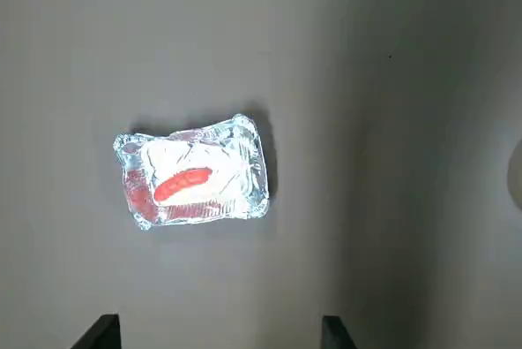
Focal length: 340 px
Own-frame vertical end effector shift toward the aluminum foil pan at 193,172: up
TCP to the aluminum foil pan at 193,172 along tool axis: 16.1 inches
the aluminum foil pan at 193,172 left or right of hand: left
